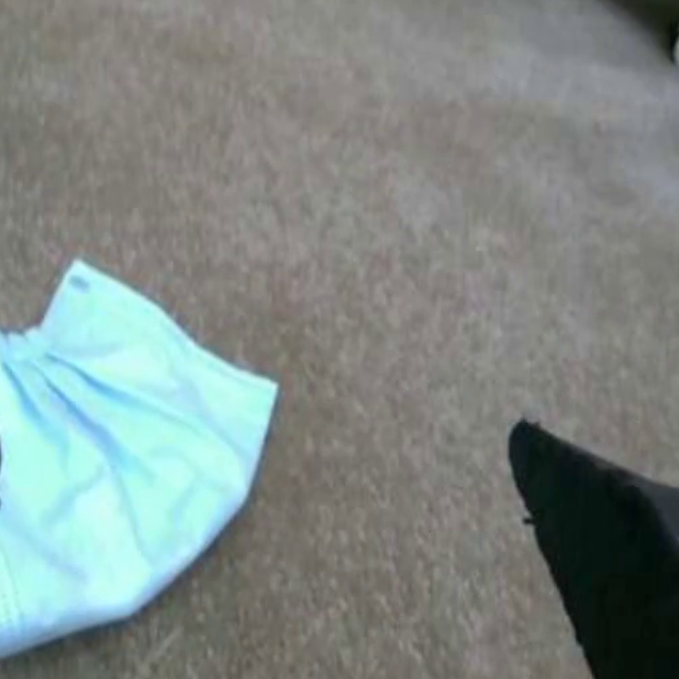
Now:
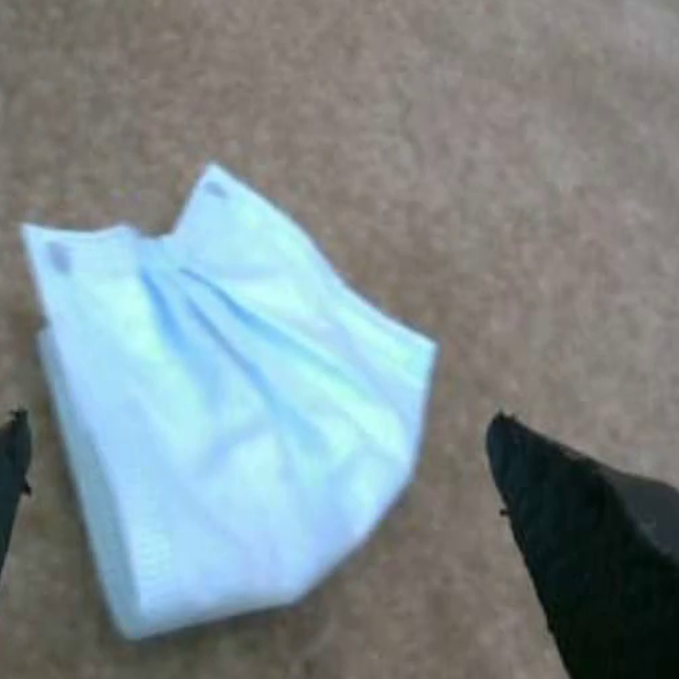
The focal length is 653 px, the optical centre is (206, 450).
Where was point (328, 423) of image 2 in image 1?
[163, 465]
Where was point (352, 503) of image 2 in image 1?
[185, 529]
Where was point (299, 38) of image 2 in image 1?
[171, 132]
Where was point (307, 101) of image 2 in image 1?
[175, 188]
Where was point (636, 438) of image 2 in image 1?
[471, 438]
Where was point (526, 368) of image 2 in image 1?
[369, 392]
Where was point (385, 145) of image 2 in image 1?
[247, 216]
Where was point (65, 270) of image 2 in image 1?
out of view
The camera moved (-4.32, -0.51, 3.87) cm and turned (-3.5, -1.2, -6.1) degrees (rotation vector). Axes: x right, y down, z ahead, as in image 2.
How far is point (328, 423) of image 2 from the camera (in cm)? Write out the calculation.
Same point in image 1: (163, 465)
Lens distortion: small
With the camera's turn undone = (163, 465) rotated by (3.5, 1.2, 6.1) degrees = (177, 421)
Shift in x = 177 − 328 = -151 px
Pixels from centre = 177 − 206 = -29 px
Depth = (focal length × move right − pixels from centre × move ahead) / shift = (653 × (-4.32) − (-29) × 3.87) / (-151) = (-2820.96 − (-112.23)) / (-151) = -2708.73 / (-151) = 17.9 cm
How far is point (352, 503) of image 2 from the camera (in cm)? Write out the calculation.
Same point in image 1: (185, 529)
Lens distortion: small, but non-square pixels can throw off triangulation
Estimated depth ≈ 17.3 cm
